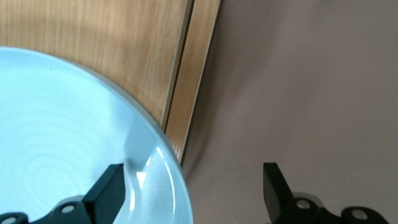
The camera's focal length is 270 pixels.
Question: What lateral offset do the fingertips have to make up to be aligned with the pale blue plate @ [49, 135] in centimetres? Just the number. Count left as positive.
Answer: 8.4

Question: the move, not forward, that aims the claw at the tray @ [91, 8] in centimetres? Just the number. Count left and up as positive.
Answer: 5.0, 9.5

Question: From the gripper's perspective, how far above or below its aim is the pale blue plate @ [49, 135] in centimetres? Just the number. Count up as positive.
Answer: 2.3

